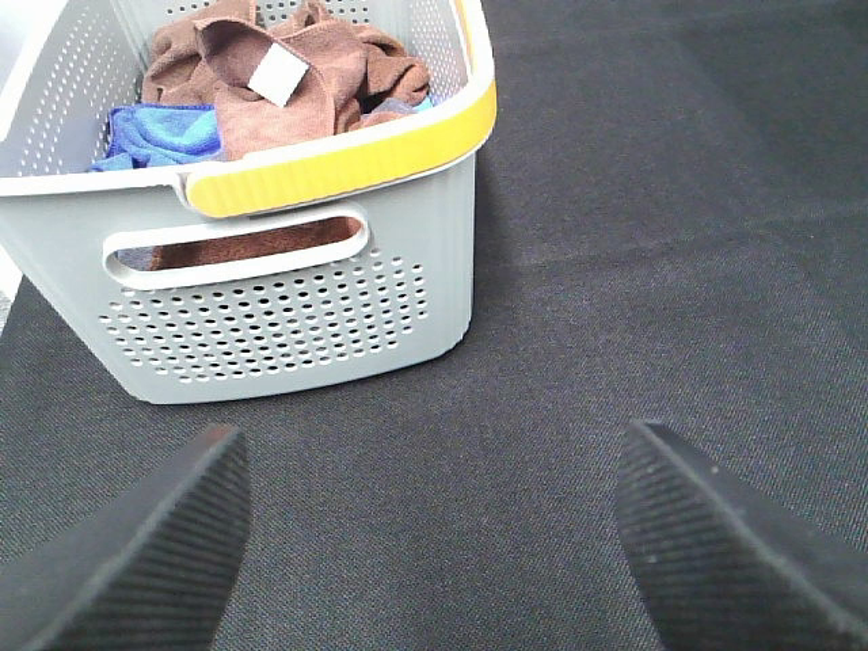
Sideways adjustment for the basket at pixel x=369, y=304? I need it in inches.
Left: 1.2 in
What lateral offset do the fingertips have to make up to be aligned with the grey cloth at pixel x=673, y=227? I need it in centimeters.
Right: 18.5 cm
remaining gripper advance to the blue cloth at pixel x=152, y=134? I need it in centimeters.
About 38.9 cm
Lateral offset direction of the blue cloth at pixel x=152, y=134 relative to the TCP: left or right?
Left
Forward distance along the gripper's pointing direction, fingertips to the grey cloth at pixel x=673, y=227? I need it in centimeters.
About 38.0 cm
